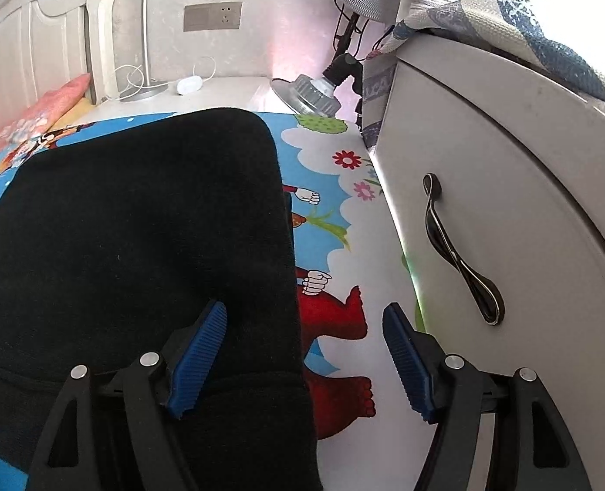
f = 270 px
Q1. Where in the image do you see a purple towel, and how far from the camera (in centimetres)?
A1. I don't see a purple towel.

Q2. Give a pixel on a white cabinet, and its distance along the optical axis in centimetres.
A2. (505, 213), 11.1 centimeters

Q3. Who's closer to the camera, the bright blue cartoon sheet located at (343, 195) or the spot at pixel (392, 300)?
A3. It looks like the spot at pixel (392, 300) is nearer.

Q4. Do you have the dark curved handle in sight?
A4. yep

